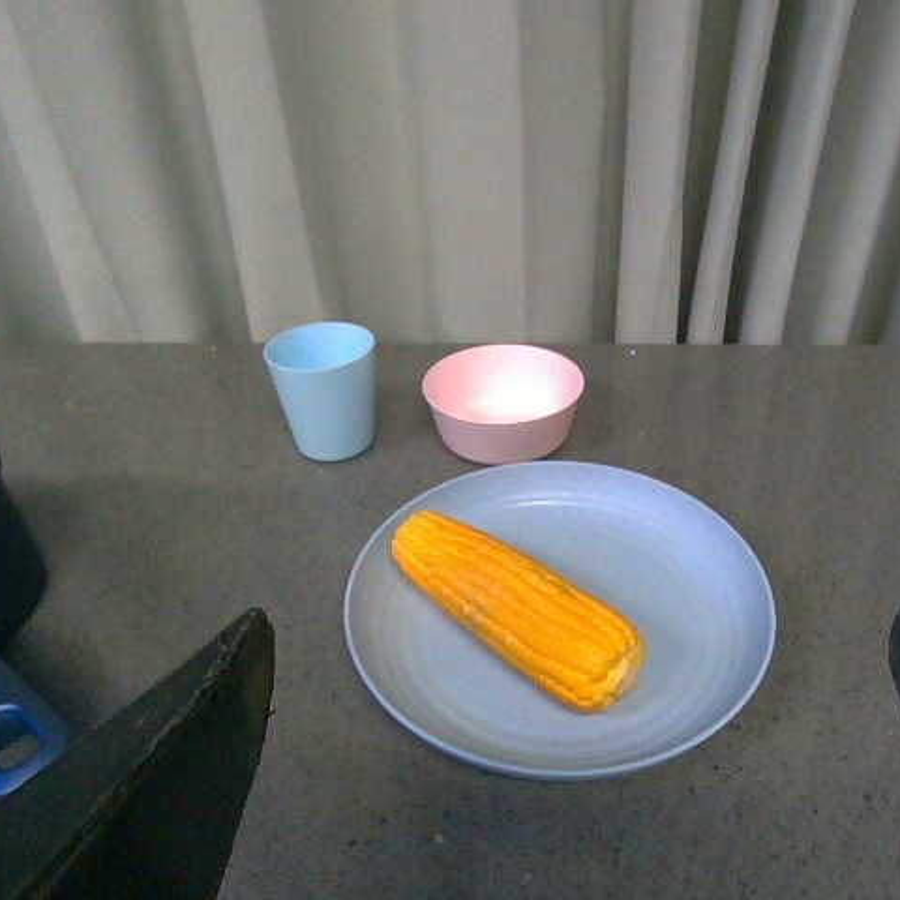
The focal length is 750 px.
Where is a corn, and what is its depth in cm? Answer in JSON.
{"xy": [569, 642], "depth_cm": 35.0}
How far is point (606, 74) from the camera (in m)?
0.596
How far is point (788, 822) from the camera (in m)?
0.321
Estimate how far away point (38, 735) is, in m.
0.260
